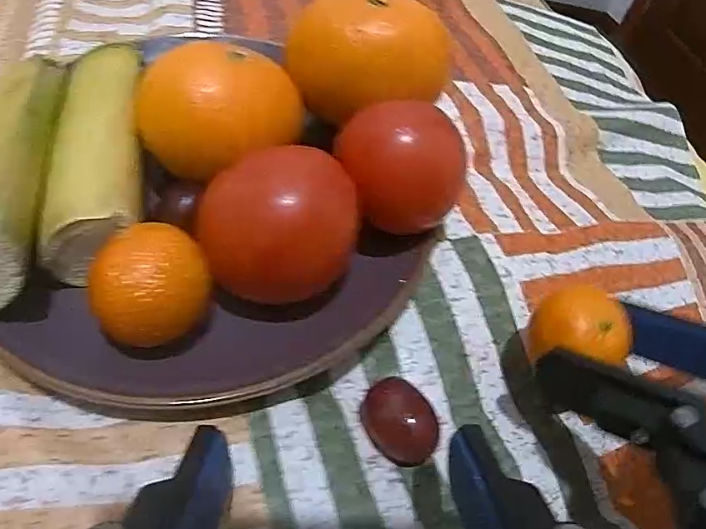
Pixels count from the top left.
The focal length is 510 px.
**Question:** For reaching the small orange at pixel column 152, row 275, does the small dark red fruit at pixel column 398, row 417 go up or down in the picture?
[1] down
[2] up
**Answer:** [2]

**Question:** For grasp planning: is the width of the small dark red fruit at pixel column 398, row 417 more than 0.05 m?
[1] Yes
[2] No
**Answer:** [2]

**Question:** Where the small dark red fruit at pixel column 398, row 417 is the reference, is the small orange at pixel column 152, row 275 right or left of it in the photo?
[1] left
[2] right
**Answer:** [1]

